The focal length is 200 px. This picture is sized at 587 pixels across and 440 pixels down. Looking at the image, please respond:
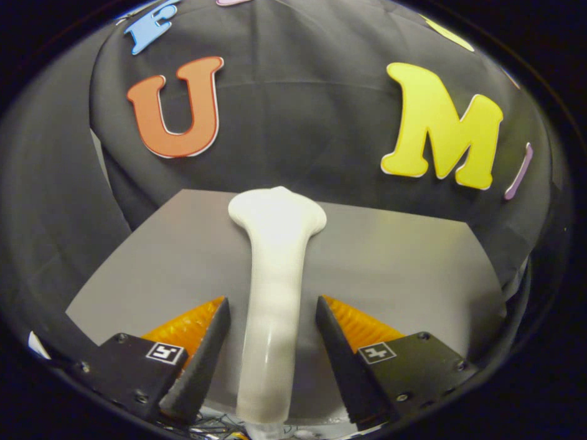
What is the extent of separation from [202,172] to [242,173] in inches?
3.62

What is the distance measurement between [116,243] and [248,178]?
1.635 feet

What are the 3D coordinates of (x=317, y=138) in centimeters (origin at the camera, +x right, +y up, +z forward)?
(4.7, 17.0, 33.7)

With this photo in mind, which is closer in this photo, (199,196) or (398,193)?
(199,196)

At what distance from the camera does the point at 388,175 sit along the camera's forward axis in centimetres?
39.0

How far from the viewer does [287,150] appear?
0.356m

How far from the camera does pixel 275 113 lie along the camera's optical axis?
0.306 m

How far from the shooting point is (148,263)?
0.481ft

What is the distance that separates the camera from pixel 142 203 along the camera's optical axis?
451 millimetres

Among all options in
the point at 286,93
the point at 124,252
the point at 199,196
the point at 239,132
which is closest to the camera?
the point at 124,252

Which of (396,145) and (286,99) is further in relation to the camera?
(396,145)

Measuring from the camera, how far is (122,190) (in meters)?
0.413

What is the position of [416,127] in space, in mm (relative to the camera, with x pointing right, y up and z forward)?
(254, 211, 303)

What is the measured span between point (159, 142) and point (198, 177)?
141 mm

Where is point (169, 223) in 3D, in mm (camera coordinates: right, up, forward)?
(-141, -4, 196)

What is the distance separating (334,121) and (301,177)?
0.145 meters

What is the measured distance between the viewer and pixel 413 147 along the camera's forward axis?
33.5 centimetres

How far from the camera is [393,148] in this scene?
0.346m

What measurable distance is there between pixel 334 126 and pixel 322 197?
7.11 inches

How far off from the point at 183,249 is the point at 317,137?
304mm

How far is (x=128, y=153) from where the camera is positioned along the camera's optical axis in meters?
0.341

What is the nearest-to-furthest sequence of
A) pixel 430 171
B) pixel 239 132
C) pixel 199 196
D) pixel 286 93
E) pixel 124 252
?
pixel 124 252
pixel 199 196
pixel 286 93
pixel 239 132
pixel 430 171
